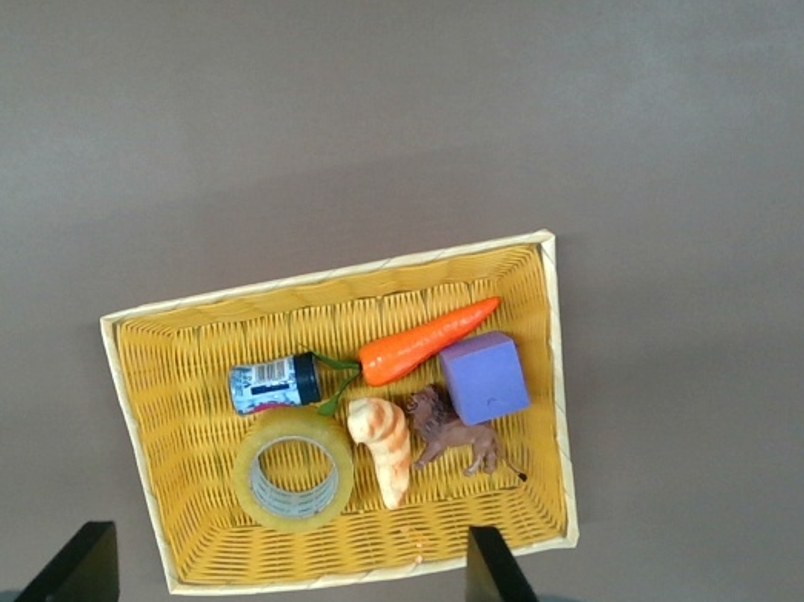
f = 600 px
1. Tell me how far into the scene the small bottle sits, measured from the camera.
~53.3 centimetres.
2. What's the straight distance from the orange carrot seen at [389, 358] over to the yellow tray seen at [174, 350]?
~20.8 centimetres.
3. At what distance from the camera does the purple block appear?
~51.9 centimetres.
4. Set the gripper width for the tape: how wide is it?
~10.8 centimetres.
